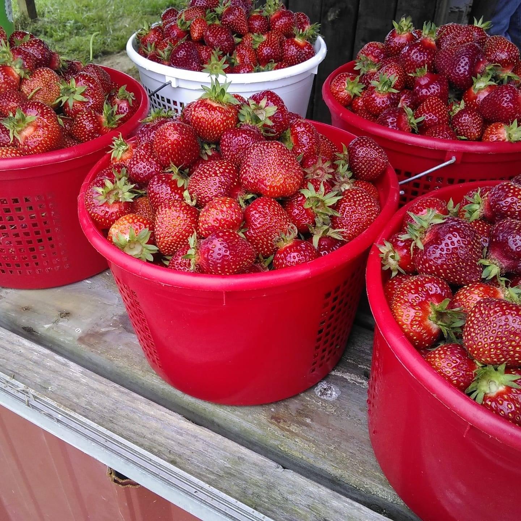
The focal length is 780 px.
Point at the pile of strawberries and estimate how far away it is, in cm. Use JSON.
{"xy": [235, 187], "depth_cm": 62.3}
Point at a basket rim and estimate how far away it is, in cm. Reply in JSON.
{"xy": [250, 277], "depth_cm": 52.8}
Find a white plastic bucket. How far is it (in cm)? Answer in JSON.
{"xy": [241, 83], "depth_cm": 84.5}
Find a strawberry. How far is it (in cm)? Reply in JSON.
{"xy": [424, 310], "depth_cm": 53.4}
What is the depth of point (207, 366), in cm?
60.1
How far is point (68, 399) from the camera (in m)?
0.637
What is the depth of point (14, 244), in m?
0.712
